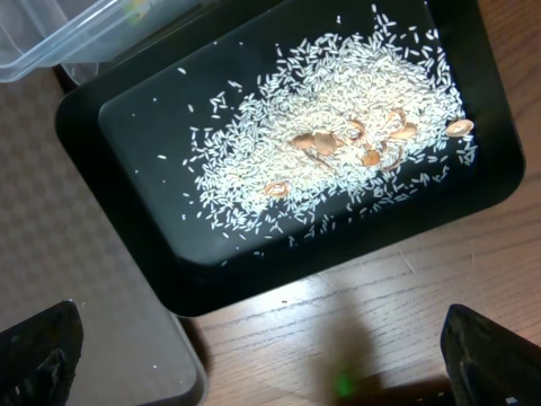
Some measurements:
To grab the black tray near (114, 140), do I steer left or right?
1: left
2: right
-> 1
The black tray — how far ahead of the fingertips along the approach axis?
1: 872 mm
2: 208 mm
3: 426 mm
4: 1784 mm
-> 2
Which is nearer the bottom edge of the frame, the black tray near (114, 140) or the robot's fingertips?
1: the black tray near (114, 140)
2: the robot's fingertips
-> 2
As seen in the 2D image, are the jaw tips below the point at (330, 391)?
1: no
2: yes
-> 1
